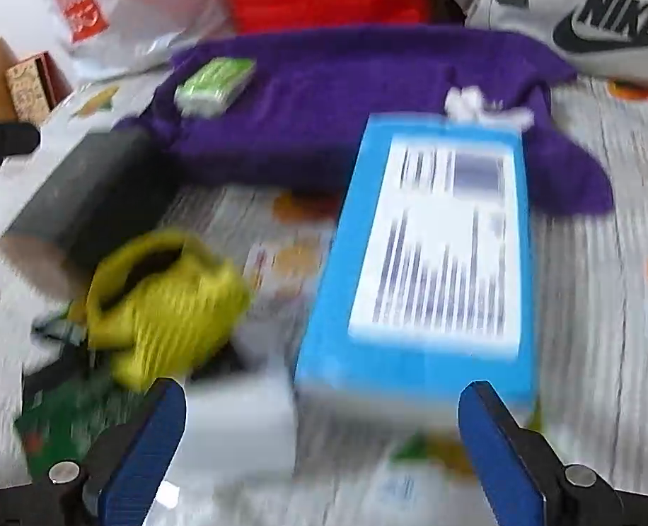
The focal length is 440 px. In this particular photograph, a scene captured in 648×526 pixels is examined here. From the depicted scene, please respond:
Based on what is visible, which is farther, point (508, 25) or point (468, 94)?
point (508, 25)

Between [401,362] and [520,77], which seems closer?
[401,362]

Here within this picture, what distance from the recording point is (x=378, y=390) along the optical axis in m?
0.146

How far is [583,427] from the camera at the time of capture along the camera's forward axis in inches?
6.66

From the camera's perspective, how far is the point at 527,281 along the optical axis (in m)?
0.160

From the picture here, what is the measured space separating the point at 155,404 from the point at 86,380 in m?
0.144

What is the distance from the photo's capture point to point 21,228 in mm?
237

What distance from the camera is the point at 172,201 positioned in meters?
0.320

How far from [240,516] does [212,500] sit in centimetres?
1.6

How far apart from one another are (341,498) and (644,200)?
276 millimetres

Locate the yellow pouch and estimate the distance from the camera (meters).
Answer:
(165, 299), 0.155 meters

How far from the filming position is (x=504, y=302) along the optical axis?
0.511 ft

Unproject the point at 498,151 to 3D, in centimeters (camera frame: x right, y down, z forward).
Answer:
(8.9, -5.7, 20.6)

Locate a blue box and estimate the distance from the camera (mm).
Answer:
[426, 256], 174 mm

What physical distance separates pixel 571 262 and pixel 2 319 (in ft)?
1.326

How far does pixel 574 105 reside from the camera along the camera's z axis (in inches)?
12.82

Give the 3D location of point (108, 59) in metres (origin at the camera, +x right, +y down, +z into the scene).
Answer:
(-0.282, -0.269, 0.477)

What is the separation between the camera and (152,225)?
297 mm

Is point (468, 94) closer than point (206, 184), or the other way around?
point (468, 94)
